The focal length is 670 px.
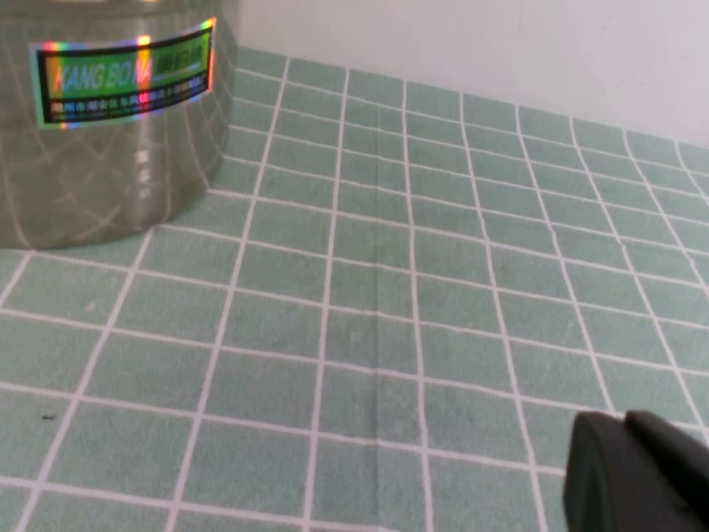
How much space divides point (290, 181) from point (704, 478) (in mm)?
344

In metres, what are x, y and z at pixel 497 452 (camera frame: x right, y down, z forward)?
(0.064, 0.076, 0.297)

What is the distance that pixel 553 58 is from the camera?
0.552 m

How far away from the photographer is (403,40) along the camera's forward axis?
1.767 feet

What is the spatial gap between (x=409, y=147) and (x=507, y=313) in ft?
0.535

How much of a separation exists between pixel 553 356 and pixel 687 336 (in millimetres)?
98

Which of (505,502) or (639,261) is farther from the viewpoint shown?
(639,261)

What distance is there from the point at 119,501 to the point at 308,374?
0.316 feet

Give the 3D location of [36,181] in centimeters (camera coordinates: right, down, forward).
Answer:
(-13.7, -4.3, 29.5)

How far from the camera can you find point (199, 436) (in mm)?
268

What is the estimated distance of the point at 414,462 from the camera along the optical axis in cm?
28.2

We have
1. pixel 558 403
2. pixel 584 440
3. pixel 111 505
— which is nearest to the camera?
pixel 584 440

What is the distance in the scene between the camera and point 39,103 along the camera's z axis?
26.7 centimetres

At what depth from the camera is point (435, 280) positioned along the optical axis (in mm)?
375

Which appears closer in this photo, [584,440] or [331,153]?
[584,440]

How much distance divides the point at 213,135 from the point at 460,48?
0.271 meters

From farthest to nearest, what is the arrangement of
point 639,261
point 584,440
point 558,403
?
1. point 639,261
2. point 558,403
3. point 584,440

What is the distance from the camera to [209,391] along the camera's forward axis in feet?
0.933

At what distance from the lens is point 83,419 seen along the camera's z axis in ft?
0.859

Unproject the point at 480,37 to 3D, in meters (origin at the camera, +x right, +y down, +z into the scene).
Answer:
(0.102, -0.194, 0.539)

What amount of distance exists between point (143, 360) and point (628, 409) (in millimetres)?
233

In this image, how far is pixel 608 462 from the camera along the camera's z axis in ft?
0.315
